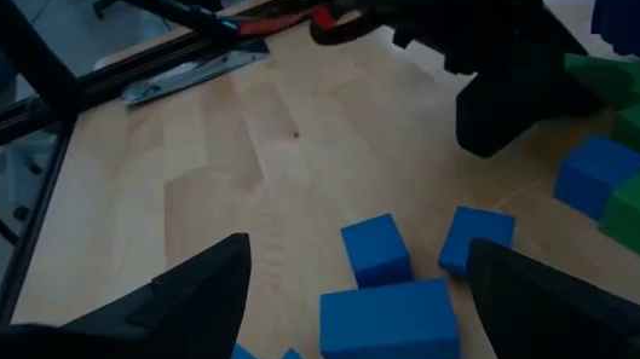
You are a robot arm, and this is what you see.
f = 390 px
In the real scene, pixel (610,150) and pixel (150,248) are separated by 30.2 cm, point to point.
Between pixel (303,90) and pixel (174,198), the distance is 16.7 cm.
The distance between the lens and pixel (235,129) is 38.0 cm.
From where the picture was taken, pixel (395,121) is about 32.4 cm away.
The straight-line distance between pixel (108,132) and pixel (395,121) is 32.9 cm.
